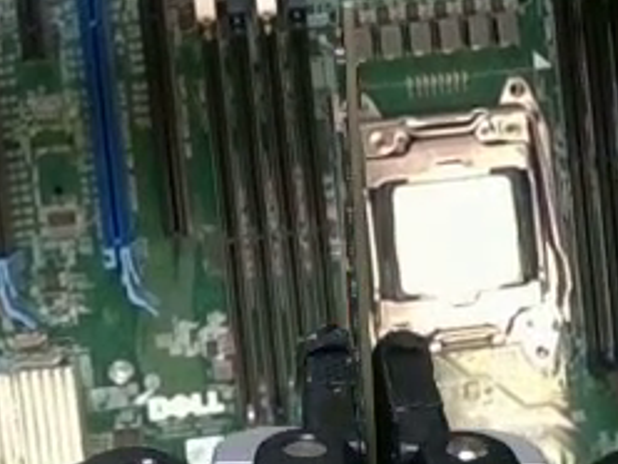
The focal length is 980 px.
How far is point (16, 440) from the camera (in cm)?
33.5
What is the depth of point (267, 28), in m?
0.336
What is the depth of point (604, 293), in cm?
35.0
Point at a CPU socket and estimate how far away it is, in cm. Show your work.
Pixel: (454, 183)
Edge pixels: (454, 112), (470, 344)
Span in the image = √((470 - 454)² + (344 - 112)²) = 233 px
Physical span ≈ 8.1 cm
Distance = focal length × physical span / span in the image = 980 × 8.1 / 233 = 34.1 cm
